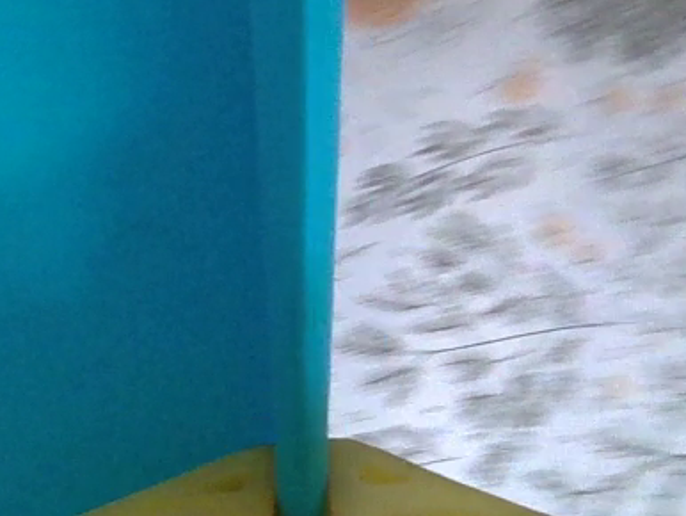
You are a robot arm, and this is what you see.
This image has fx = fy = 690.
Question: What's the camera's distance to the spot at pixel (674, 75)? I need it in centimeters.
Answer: ~32.4 centimetres

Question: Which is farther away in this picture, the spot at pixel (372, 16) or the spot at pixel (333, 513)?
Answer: The spot at pixel (372, 16)

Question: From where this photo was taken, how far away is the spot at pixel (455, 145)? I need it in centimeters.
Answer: ~28.6 centimetres

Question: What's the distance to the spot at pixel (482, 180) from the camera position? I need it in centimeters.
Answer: ~28.7 centimetres

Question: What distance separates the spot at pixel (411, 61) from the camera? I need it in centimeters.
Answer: ~28.6 centimetres

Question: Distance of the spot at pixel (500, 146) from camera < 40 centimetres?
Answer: Yes

